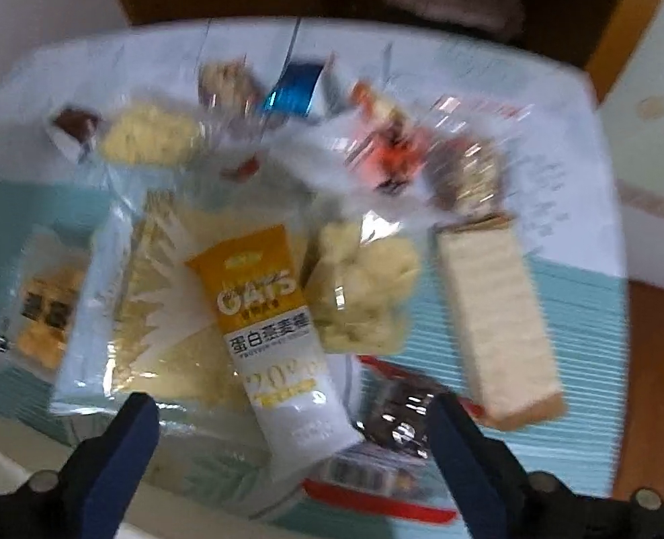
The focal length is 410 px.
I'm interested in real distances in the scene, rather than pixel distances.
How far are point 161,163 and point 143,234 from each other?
84 mm

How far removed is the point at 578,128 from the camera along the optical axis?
0.290 metres

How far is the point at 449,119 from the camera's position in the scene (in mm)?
258

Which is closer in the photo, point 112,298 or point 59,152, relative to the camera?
point 112,298

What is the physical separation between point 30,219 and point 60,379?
0.588 ft

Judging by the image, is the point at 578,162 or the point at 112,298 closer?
the point at 112,298

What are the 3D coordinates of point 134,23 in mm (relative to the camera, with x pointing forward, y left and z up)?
(1195, 703, 929)

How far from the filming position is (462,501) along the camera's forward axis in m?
0.077

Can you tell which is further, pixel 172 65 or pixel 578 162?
pixel 172 65

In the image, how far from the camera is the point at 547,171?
27.5 centimetres

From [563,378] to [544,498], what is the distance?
0.196m

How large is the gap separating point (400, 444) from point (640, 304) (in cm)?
109.4

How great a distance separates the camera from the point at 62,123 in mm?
291

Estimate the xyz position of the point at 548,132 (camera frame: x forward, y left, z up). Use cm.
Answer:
(28.7, -17.7, 11.1)

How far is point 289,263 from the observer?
7.96 inches

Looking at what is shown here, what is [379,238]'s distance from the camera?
216mm

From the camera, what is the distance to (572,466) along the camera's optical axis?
0.206m

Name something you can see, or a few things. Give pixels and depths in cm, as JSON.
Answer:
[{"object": "long wafer pack", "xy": [492, 321], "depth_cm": 22.5}]
